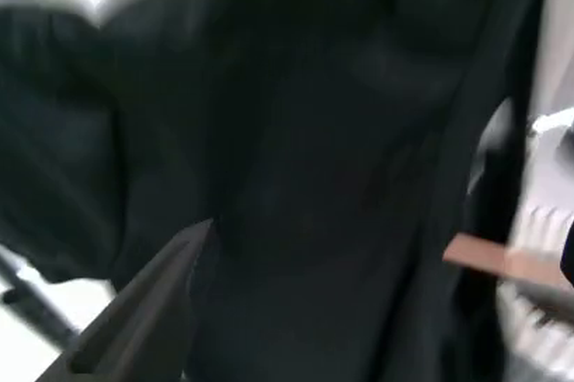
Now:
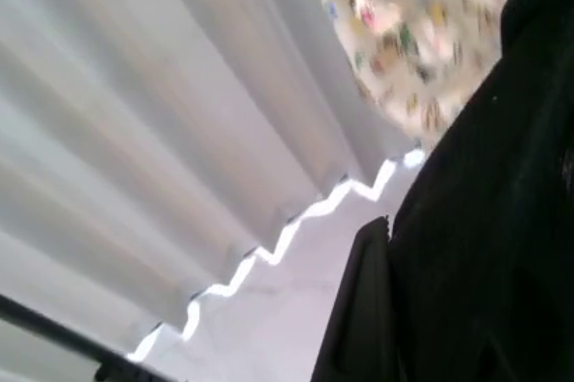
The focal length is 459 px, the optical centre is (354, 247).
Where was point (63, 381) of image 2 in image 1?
out of view
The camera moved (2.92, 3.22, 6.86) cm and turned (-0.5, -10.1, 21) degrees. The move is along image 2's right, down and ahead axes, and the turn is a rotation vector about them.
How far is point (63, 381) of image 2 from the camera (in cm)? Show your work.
Match in image 1: out of view, so can't triangulate
Depth by eye ≈ 138.6 cm
